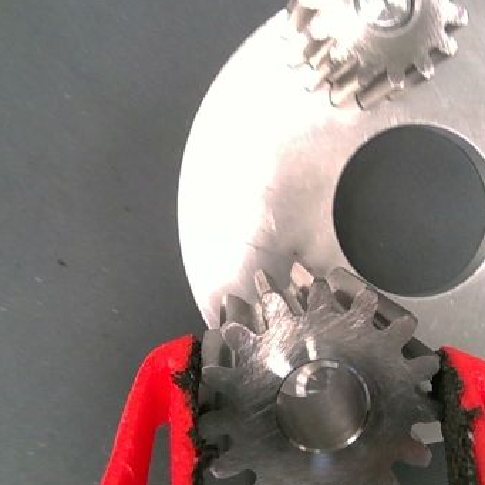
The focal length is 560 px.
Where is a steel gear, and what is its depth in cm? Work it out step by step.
Pixel: (317, 390)
Opposite edges: (209, 393), (432, 400)
Span in pixels = sqrt((432 - 209)^2 + (400 - 393)^2) = 223 px
True span: about 3.7 cm
Distance = focal length * true span / span in pixels = 560 * 3.7 / 223 = 9.3 cm
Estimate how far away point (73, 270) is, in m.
0.153
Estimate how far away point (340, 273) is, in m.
0.102
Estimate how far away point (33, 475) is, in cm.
15.4
